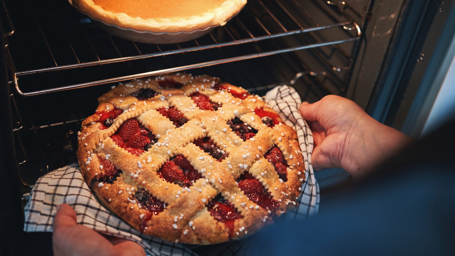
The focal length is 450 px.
Sanity check: how long is the chrome rack rail seen at (x=179, y=52) really? (in mm) Say it as you would aloud.
Four hundred fifty millimetres

Tell me how far into the scene the chrome rack rail seen at (x=179, y=52) sits, measured from the camera. (in mm) Say it as you would aloud.
Five hundred ninety-nine millimetres

